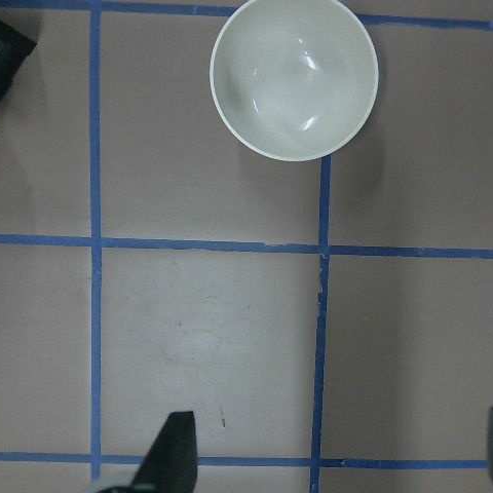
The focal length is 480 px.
Compared with the fingertips, the bowl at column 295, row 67 sits off to the side by 1.9 cm left.
In the wrist camera image, the vertical offset of the bowl from the gripper's pointing line is 20.8 cm up.
The axial distance from the jaws to the bowl is 35.1 cm.
